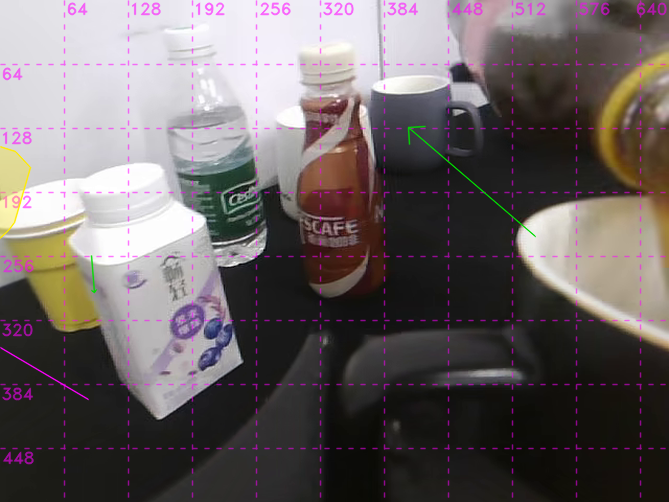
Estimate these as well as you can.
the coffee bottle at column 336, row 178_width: 0.047 m.
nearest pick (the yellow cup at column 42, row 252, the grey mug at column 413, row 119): The yellow cup.
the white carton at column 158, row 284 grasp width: 0.062 m.
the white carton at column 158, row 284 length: 0.124 m.
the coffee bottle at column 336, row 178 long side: 0.152 m.
